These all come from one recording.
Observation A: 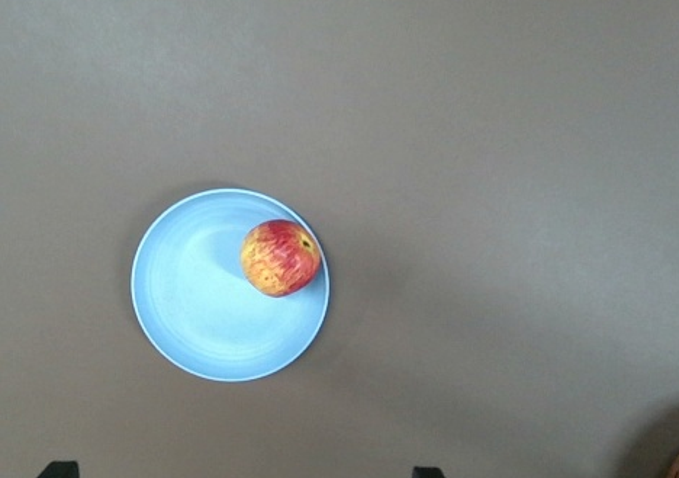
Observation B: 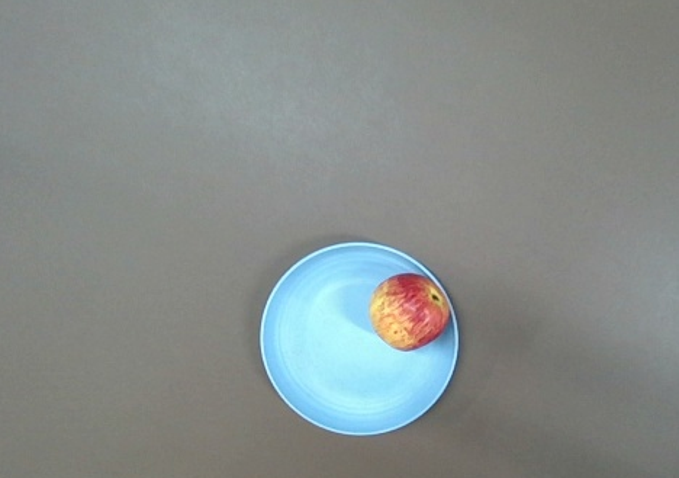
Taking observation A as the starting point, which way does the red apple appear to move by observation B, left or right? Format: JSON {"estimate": "right"}
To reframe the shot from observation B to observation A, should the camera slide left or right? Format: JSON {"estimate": "right"}
